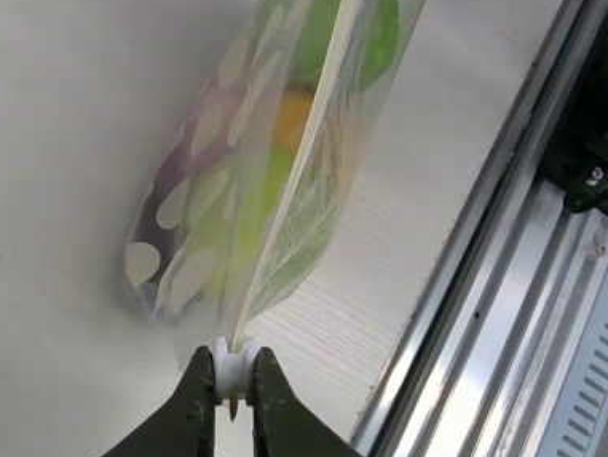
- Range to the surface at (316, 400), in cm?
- 37.6 centimeters
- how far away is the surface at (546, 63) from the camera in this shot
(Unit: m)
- 0.521 meters
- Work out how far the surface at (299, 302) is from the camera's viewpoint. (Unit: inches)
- 15.4 inches
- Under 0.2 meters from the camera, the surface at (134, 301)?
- no
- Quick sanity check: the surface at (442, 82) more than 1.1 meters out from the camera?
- no
